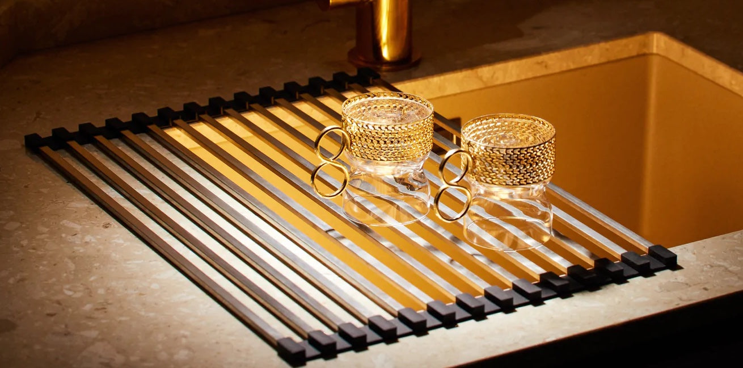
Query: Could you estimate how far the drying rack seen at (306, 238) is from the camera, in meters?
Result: 1.26
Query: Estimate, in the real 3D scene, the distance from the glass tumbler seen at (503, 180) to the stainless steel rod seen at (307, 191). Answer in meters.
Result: 0.18
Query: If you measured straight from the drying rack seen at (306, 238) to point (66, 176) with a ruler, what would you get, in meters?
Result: 0.25
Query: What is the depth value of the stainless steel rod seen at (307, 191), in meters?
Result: 1.32
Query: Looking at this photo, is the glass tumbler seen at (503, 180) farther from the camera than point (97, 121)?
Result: no
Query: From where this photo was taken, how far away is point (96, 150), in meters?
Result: 1.43
